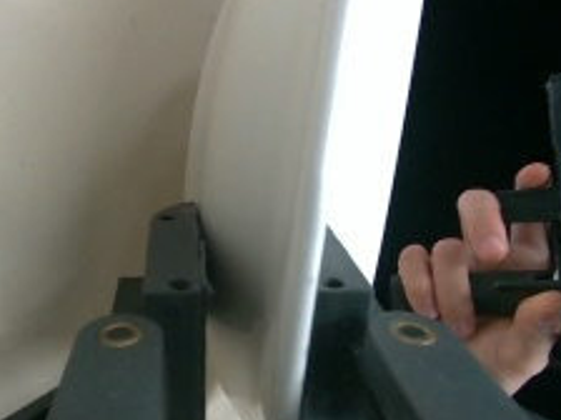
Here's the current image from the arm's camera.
**how far is the surface at (x=28, y=101) from the plate seen at (x=284, y=161) in real life
a: 5.0 cm
b: 3.5 cm
c: 7.3 cm
d: 10.5 cm**
a

**Estimate the distance that separates the surface at (x=249, y=86) and the surface at (x=63, y=86).
a: 4.0 cm
b: 2.4 cm**
a

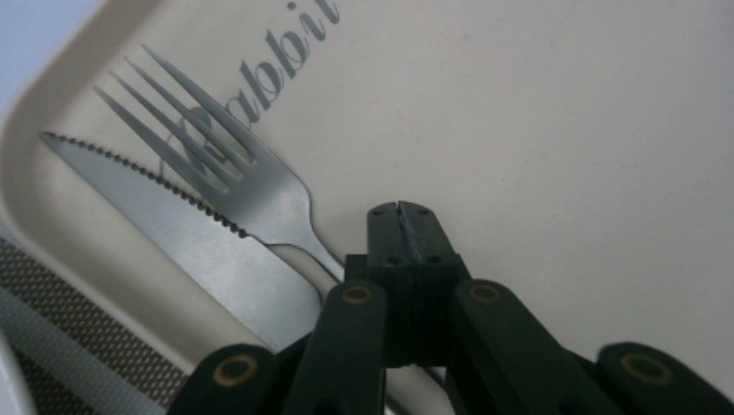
**how far is the serrated knife seen at (x=189, y=241) from the fork seen at (x=251, y=185) in real life
a: 9.2 cm
b: 2.5 cm
c: 1.3 cm
d: 4.8 cm**
b

**Estimate the distance that separates the tray seen at (x=561, y=130) and the surface at (x=499, y=229).
a: 2.0 cm
b: 1.0 cm
c: 3.9 cm**
c

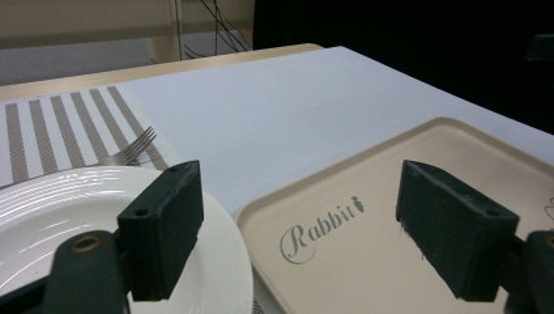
**how far is the plate seen at (x=58, y=216) from the tray seen at (x=366, y=241) in real life
a: 24.4 cm
b: 13.1 cm**
a

**Estimate the distance that separates the surface at (x=318, y=261) and the surface at (x=353, y=192).
a: 9.2 cm
b: 18.5 cm**
a

